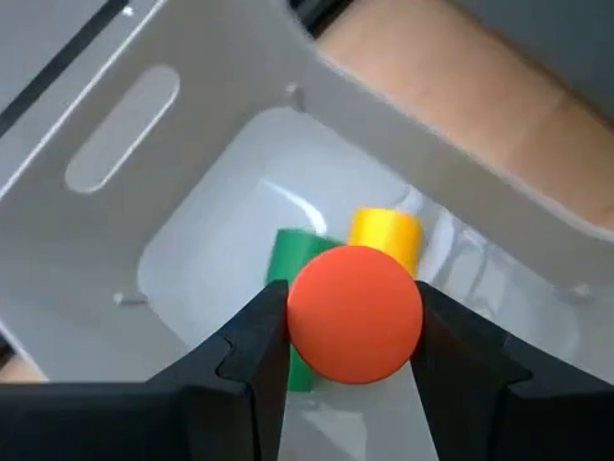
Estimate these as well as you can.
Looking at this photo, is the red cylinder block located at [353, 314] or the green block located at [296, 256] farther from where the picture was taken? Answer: the green block
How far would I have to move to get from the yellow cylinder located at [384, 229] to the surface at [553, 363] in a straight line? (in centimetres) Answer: about 9.5 cm
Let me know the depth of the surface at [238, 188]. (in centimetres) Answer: about 20.4 cm
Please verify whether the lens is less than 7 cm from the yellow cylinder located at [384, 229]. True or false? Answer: false
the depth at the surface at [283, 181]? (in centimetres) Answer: about 20.1 cm
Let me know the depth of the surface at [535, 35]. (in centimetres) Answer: about 17.1 cm
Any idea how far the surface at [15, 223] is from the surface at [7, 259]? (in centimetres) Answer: about 1.3 cm
